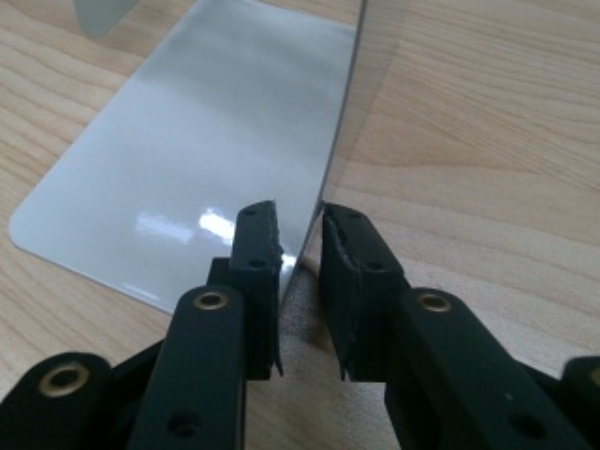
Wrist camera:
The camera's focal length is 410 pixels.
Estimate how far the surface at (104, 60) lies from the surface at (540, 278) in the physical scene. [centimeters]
~16.7 cm
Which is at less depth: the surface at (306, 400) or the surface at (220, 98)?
the surface at (306, 400)
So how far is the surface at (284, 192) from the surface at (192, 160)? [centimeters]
~3.2 cm
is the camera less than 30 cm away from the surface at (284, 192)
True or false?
true
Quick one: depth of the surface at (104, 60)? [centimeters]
~15.3 cm
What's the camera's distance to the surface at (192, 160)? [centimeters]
~13.1 cm
